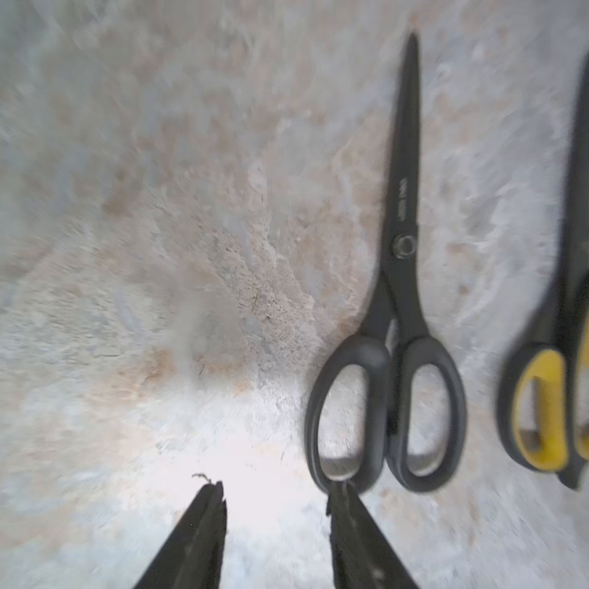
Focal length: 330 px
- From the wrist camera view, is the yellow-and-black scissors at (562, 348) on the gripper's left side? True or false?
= False
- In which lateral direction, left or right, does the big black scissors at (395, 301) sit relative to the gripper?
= right
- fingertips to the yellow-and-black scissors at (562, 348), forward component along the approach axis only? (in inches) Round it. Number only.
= 2
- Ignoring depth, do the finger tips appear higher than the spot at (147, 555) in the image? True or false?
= True
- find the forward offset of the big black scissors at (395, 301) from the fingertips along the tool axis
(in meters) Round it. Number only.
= 0.06
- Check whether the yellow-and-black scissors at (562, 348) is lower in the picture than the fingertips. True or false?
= False
